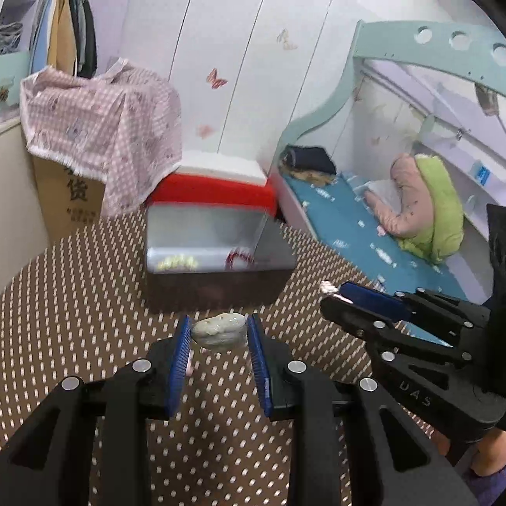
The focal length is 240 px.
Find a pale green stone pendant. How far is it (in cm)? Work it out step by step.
Pixel: (219, 335)
Endpoints: (219, 314), (219, 351)
Apparent size = 351 - 314 = 37 px
Actual size ≈ 2.0 cm
Distance from the camera = focal length · actual size / apparent size = 240 · 2.0 / 37 = 13.0 cm
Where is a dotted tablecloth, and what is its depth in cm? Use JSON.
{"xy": [65, 311], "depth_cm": 20.8}
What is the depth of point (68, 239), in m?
0.279
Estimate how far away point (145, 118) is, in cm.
77.2
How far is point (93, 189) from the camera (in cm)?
83.6
